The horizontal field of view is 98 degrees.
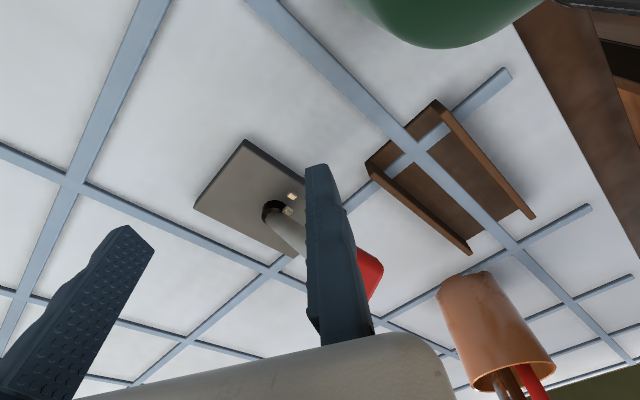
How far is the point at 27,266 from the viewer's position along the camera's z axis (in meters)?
0.350

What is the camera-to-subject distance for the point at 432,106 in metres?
0.253

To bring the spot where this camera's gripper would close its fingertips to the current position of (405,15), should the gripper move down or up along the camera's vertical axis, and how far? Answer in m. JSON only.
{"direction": "up", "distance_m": 0.050}

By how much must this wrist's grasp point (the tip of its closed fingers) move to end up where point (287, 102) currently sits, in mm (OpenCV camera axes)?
(-25, -80, 112)

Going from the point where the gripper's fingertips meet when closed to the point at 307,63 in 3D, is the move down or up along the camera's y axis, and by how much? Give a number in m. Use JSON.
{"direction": "up", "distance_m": 0.106}

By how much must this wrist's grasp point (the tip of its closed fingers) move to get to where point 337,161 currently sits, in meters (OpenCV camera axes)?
(0.023, -0.034, 0.154)

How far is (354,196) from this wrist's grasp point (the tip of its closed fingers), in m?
0.183

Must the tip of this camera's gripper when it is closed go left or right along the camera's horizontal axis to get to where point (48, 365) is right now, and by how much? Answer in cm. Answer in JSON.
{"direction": "left", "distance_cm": 8.9}

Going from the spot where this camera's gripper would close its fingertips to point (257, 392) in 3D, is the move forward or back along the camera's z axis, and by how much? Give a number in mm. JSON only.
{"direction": "back", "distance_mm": 87}

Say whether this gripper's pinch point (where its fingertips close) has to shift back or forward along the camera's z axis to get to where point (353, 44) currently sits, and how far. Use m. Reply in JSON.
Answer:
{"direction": "forward", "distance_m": 0.086}

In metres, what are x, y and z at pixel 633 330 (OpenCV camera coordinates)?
(0.693, 0.288, 0.614)

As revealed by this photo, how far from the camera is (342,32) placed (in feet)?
0.712

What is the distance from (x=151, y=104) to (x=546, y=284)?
606 mm

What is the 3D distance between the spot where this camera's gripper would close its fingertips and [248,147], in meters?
0.145

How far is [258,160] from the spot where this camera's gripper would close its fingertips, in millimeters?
145

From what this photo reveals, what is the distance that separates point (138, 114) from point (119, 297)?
183 millimetres

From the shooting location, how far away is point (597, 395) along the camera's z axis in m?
2.242

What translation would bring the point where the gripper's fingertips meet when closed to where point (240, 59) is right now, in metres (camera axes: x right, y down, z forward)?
(-0.060, -0.107, 0.088)

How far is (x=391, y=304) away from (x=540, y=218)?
10.00 inches

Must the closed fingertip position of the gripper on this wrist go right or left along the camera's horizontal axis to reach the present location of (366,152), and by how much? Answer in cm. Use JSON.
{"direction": "right", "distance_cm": 5.2}
